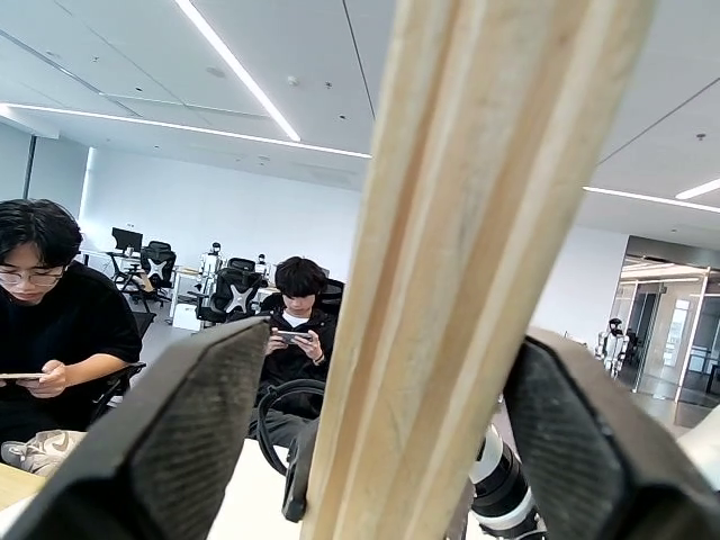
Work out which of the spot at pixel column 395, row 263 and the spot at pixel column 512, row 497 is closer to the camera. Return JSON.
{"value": "spot at pixel column 395, row 263"}

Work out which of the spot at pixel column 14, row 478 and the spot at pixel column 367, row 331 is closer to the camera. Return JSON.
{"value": "spot at pixel column 367, row 331"}

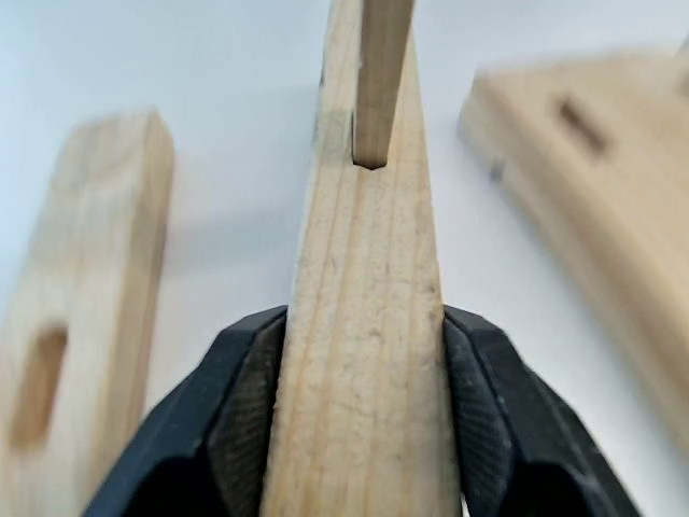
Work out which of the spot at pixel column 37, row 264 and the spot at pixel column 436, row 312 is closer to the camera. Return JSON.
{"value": "spot at pixel column 436, row 312"}

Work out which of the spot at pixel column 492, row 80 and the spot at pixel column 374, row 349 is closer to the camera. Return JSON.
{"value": "spot at pixel column 374, row 349"}

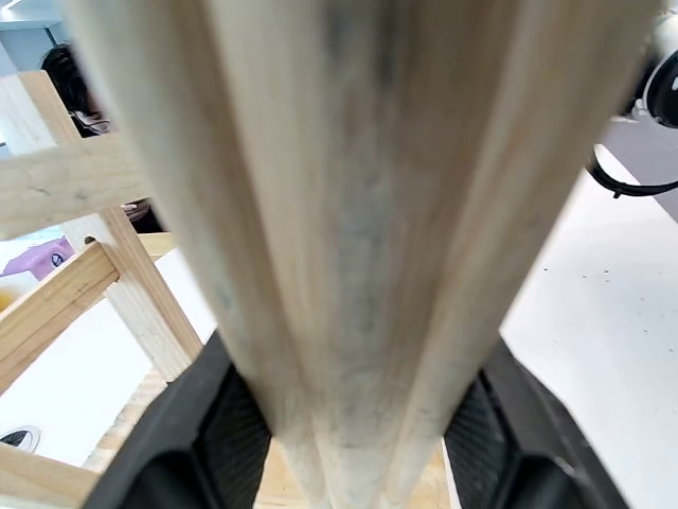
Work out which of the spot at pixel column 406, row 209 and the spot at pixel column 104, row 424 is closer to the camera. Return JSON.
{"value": "spot at pixel column 406, row 209"}

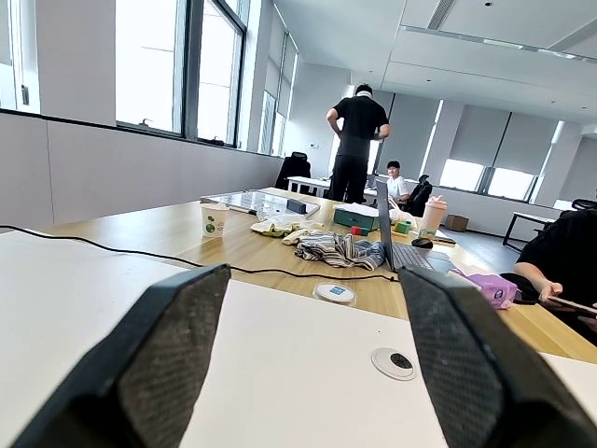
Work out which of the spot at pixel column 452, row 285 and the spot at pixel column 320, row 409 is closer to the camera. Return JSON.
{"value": "spot at pixel column 452, row 285"}

